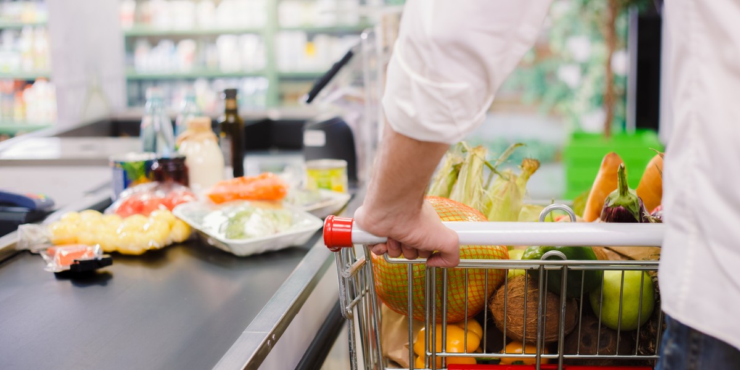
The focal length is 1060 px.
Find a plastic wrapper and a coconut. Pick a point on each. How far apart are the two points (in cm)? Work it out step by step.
Plastic wrapper: at (108, 232), depth ≈ 164.0 cm
Coconut: at (530, 311), depth ≈ 132.5 cm
Offset across the image ≈ 61.3 cm
Depth offset = 164.0 - 132.5 = 31.5 cm
Total distance = √(offset across the image² + depth offset²) = √(61.3² + 31.5²) = 68.9 cm
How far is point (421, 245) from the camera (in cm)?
121.2
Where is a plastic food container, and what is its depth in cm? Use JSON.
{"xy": [246, 245], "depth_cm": 160.3}
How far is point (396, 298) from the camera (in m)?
1.37
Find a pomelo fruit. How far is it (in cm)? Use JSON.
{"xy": [456, 277], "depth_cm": 135.0}
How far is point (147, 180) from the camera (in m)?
1.89
